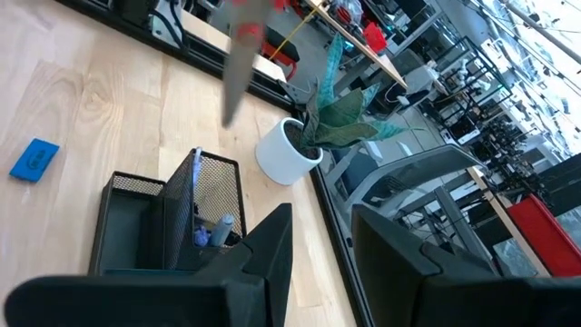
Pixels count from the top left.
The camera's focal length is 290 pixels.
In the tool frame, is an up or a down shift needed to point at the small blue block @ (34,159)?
Down.
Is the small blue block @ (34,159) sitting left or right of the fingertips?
Left.
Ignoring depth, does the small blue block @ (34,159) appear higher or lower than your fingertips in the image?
Higher.
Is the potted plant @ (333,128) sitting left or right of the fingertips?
Right.
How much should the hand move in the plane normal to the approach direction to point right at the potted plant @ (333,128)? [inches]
Right 1.9 in / down 1.6 in.
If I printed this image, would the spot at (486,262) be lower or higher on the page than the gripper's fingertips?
Lower.
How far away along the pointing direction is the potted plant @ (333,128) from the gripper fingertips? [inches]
12.1 in.
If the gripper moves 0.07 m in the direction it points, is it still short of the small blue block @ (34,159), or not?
Yes.
